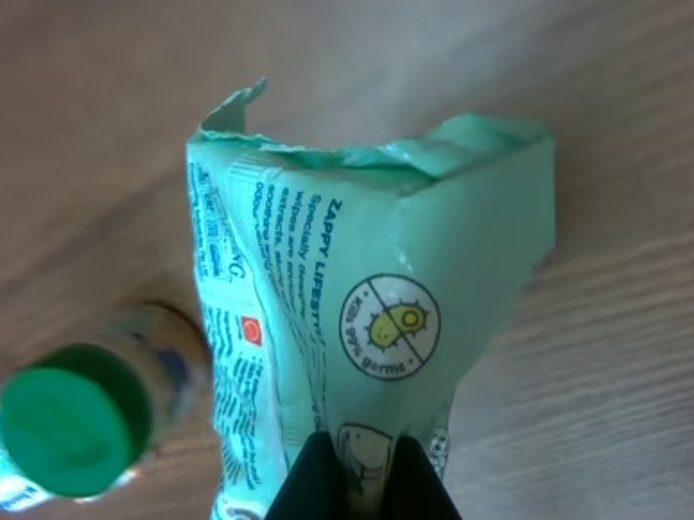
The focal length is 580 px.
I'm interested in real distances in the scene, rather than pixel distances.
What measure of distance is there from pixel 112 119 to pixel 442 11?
18.2 centimetres

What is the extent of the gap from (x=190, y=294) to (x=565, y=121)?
21.9cm

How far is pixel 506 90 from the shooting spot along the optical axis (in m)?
0.27

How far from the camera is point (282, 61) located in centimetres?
29.0

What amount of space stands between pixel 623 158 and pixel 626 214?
27mm

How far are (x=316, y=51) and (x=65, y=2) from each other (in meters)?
0.14

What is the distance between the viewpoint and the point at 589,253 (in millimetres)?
281

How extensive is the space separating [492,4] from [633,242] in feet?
0.43

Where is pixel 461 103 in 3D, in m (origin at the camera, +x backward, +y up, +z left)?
(-0.276, 0.076, -0.056)

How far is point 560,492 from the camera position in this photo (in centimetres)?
31.7

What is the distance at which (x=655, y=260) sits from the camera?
10.83 inches

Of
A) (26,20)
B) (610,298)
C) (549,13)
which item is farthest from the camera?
(26,20)

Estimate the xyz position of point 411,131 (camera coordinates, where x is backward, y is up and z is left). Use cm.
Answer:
(-28.5, 6.3, -3.2)

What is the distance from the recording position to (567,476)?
0.31 metres

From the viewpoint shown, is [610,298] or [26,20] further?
[26,20]

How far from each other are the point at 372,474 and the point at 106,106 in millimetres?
293

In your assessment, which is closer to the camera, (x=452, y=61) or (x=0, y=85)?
(x=452, y=61)

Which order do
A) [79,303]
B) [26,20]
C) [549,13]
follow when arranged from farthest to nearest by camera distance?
[79,303] > [26,20] > [549,13]

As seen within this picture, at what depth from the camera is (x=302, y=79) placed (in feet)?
0.95

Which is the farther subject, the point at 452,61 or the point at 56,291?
the point at 56,291

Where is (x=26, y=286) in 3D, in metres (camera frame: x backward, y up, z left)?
(-0.356, -0.015, 0.190)

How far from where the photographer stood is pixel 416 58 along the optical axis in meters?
0.28

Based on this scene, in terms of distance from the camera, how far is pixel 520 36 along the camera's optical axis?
0.864ft
